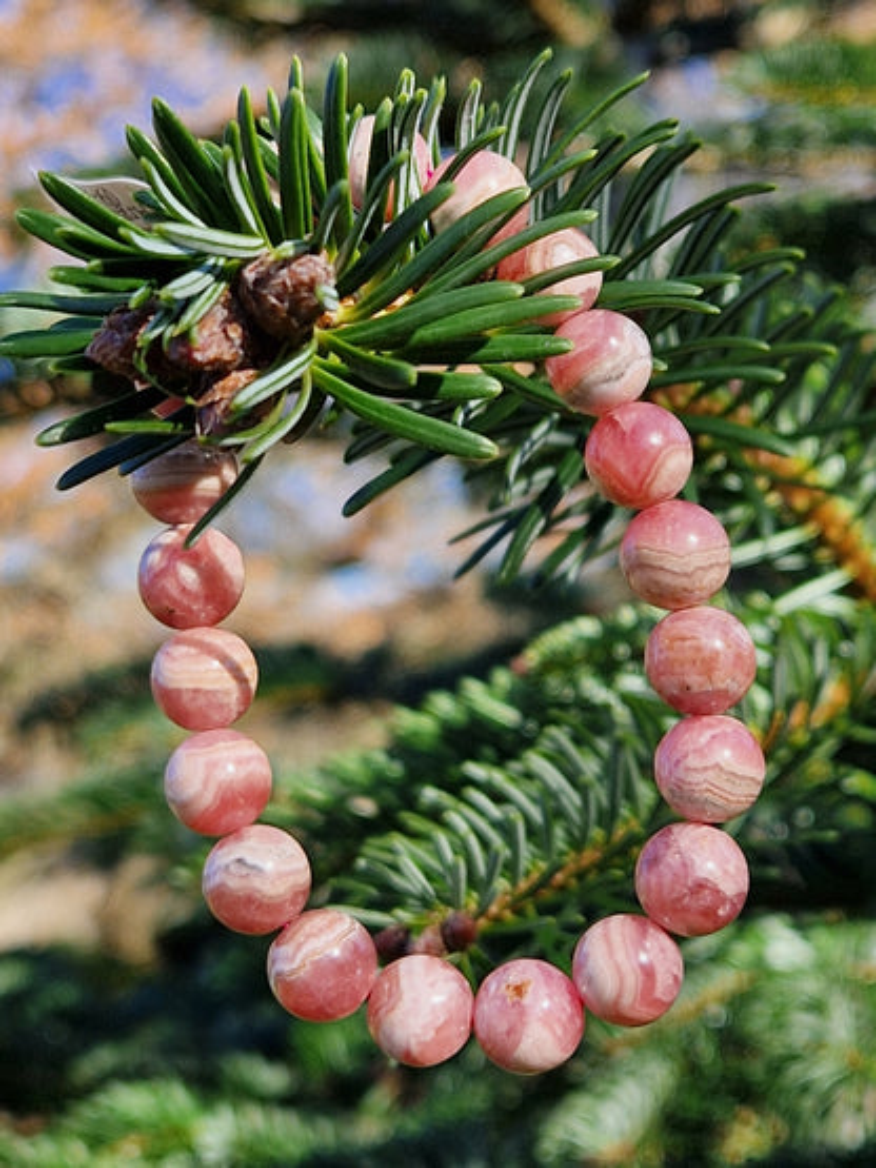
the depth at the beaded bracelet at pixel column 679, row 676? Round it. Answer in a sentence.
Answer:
The distance between the lens and the beaded bracelet at pixel column 679, row 676 is 13 centimetres.
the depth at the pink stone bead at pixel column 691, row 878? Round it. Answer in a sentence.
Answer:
The distance between the lens and the pink stone bead at pixel column 691, row 878 is 12 centimetres.
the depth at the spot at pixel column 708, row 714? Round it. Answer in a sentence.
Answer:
The distance between the lens and the spot at pixel column 708, row 714 is 13 centimetres.
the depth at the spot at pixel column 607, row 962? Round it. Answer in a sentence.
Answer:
The distance between the lens and the spot at pixel column 607, row 962 is 12 centimetres.
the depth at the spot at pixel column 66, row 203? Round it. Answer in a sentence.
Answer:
The distance between the lens and the spot at pixel column 66, row 203 is 12 centimetres.
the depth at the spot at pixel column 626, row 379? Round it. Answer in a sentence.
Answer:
The distance between the lens and the spot at pixel column 626, row 379 is 12 centimetres.
